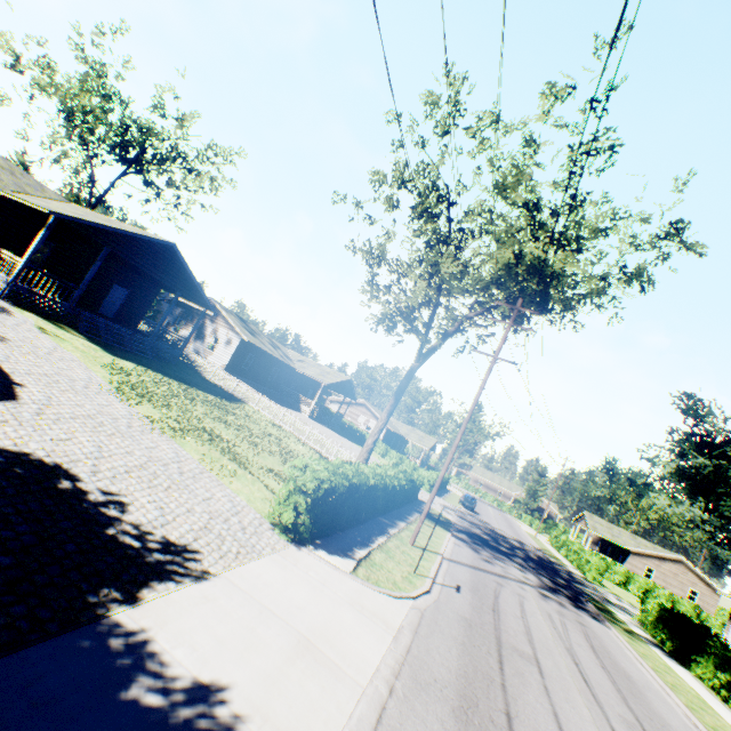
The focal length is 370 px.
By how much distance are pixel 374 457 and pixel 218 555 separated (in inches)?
1383

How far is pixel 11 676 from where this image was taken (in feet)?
11.9

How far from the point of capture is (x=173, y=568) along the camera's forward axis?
6.42 meters

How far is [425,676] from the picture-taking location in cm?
696

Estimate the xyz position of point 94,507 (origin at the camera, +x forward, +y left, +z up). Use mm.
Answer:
(6723, 4989, -2616)

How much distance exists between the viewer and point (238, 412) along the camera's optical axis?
22.2m

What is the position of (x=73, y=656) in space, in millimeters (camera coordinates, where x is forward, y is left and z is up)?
(4125, 3294, -3281)

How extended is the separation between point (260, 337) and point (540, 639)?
3520cm

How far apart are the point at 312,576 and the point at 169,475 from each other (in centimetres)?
449

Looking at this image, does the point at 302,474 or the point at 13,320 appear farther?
the point at 13,320

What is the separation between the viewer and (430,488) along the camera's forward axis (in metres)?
39.8

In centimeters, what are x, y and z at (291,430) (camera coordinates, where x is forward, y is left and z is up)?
(2597, 523, -459)

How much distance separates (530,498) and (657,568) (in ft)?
81.5

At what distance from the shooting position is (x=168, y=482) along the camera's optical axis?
30.1 ft

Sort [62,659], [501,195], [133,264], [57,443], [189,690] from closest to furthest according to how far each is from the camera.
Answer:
[62,659] < [189,690] < [57,443] < [501,195] < [133,264]

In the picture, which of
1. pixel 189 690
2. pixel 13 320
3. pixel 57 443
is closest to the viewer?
pixel 189 690

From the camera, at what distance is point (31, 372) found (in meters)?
10.6

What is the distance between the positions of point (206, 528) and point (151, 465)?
2.59 metres

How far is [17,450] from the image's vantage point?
700 cm

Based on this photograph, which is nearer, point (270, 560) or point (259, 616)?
point (259, 616)

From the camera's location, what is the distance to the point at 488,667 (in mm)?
8539

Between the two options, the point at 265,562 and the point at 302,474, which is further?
the point at 302,474

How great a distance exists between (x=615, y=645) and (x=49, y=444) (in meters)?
22.2
